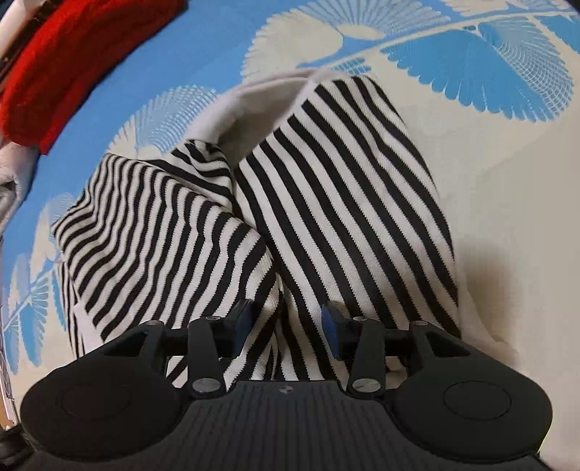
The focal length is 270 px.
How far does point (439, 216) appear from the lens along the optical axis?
0.521ft

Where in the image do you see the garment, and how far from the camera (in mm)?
(326,180), 188 mm

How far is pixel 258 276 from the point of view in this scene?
156 millimetres

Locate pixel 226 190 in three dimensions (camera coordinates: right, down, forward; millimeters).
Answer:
(-46, -41, 197)

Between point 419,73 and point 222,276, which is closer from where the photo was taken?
point 222,276

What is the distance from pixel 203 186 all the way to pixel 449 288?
0.184m

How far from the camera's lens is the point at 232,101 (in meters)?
0.193

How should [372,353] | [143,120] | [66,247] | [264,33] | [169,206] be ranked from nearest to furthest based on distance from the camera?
[372,353] → [169,206] → [66,247] → [264,33] → [143,120]

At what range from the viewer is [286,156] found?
200 millimetres

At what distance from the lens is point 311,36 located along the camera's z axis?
25.1 cm

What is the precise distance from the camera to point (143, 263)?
0.187 meters

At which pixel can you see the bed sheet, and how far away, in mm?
(508, 199), 153 mm

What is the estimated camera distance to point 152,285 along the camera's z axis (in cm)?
18.2

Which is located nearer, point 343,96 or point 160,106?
point 343,96

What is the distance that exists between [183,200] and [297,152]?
91 millimetres

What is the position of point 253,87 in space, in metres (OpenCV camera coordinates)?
(-0.028, -0.127, 0.193)

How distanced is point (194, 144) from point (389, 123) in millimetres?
153

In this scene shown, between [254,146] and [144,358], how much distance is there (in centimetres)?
19.0

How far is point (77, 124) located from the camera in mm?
451

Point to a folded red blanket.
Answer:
[73, 54]
